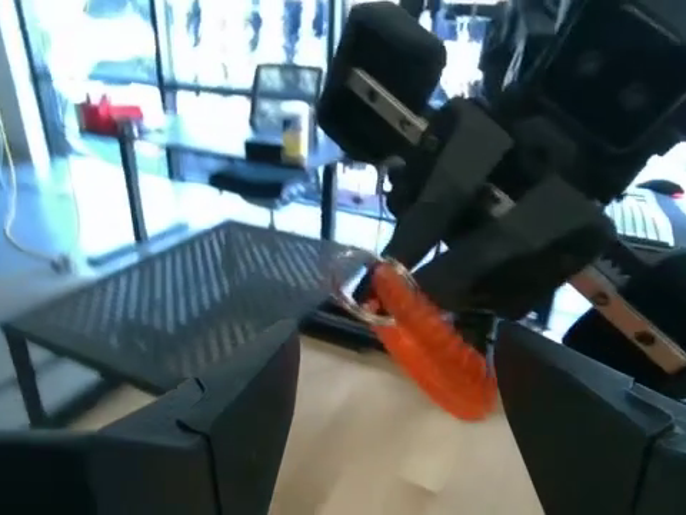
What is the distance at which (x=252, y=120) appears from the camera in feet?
8.77

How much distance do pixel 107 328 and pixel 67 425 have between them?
176 mm

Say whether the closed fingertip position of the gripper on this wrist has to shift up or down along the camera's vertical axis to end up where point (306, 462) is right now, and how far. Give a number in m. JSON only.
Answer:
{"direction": "down", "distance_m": 0.190}

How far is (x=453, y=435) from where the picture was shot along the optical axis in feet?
1.68

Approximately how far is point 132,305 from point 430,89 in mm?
367

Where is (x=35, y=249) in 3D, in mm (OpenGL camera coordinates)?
(-1943, 49, -2936)

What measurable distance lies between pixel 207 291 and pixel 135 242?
9.501ft

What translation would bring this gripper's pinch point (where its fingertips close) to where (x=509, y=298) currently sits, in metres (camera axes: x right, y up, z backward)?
(0.045, 0.006, -0.049)

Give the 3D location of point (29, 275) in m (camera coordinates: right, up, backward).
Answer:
(-1.765, -0.101, -2.617)

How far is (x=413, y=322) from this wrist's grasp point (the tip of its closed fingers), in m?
0.02

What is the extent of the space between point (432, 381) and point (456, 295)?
3.0 cm

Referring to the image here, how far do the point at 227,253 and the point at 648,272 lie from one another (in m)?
0.47

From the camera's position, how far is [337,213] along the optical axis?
2.29 metres

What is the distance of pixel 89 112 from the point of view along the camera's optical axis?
2.39 m

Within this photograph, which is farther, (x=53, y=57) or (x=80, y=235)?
(x=53, y=57)

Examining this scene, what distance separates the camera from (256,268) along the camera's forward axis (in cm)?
53.4

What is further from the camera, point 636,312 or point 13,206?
point 13,206

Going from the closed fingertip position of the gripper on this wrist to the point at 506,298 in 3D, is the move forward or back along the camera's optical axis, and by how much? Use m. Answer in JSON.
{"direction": "forward", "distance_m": 0.048}

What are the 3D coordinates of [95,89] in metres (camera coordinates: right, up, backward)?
(-2.175, 1.474, -4.087)

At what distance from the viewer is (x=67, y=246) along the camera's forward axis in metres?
3.01

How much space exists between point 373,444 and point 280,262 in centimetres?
22.9

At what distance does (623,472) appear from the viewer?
0.06 m

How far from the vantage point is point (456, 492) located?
0.44m

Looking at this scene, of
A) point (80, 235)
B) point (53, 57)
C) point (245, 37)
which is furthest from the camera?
point (53, 57)

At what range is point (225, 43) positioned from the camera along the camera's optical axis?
3560 mm

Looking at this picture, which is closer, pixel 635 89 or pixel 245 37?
pixel 635 89

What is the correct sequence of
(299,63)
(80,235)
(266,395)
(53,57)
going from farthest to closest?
1. (53,57)
2. (80,235)
3. (299,63)
4. (266,395)
